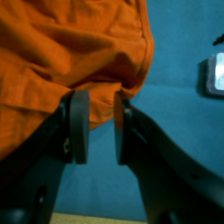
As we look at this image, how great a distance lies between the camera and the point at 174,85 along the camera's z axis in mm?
222

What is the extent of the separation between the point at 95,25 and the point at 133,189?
20.5 cm

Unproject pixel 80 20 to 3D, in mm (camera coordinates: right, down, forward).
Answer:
(-40, -115, 213)

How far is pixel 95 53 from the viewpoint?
0.651 feet

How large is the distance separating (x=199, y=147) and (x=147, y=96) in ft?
0.291

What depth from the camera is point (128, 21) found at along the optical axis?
0.695 ft

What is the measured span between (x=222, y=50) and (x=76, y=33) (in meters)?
0.189

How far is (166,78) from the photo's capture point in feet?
0.727

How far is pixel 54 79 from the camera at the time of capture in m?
0.202

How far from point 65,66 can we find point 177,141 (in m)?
0.165

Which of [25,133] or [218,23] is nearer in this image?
[25,133]

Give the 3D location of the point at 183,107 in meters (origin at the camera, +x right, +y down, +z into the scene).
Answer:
(0.089, -0.006, 0.220)

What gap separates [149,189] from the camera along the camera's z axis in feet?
0.250

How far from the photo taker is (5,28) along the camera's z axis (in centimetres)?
19.2

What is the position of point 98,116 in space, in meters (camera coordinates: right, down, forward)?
(-0.014, 0.005, 0.175)

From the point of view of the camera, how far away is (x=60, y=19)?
212mm

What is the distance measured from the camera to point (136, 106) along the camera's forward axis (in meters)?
0.214

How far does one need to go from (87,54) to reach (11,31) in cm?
9.3

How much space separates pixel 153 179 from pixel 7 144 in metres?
0.155

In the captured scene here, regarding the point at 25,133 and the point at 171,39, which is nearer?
the point at 25,133
